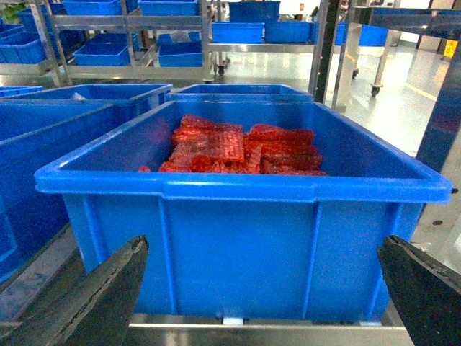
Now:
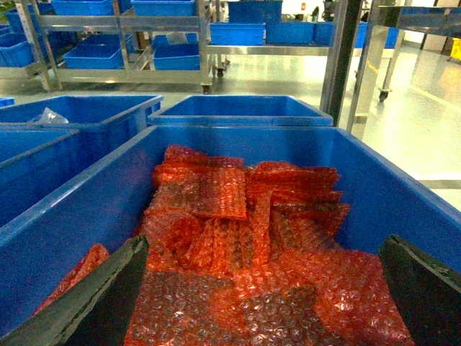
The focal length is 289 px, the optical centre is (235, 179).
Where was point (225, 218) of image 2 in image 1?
[229, 161]
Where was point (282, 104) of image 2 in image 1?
[276, 90]
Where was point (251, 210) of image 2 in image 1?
[248, 157]
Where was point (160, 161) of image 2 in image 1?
[177, 126]
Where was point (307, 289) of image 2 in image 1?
hidden
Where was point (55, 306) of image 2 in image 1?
on the gripper
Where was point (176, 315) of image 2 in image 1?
hidden
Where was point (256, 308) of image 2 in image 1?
hidden
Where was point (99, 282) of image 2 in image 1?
on the gripper
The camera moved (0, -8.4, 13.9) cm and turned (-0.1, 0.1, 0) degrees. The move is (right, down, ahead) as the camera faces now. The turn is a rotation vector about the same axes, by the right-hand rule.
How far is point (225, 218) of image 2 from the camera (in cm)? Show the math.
Match in image 1: (229, 161)
Lens distortion: small
Corrected for the turn = (229, 161) rotated by (0.1, -0.1, 0) degrees = (228, 160)
Disparity in y = 160 - 218 = -58 px
Pixels from centre = 160 - 179 = -19 px
Depth = (focal length · move down - pixels from centre · move ahead) / disparity = (289 · (-8.4) - (-19) · 13.9) / (-58) = (-2427.6 - (-264.1)) / (-58) = -2163.5 / (-58) = 37.3 cm
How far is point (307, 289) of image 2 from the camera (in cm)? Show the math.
Match in image 1: hidden, so can't triangulate
Depth ≈ 24.7 cm
